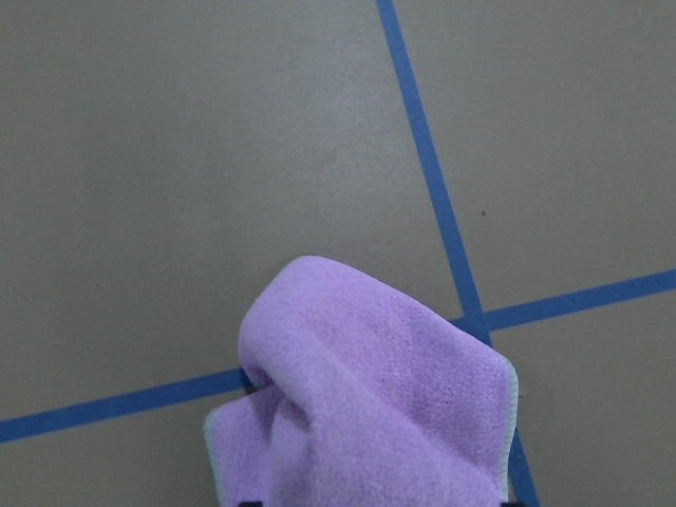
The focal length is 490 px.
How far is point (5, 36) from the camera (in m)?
0.29
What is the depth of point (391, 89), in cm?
28.4
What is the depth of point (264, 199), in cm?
26.6
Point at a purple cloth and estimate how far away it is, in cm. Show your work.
Position in the image: (360, 358)
Edges: (252, 381), (515, 381)
Apparent size = 515 − 252 = 263 px
True size ≈ 12.2 cm
Depth = focal length × true size / apparent size = 490 × 12.2 / 263 = 22.7 cm
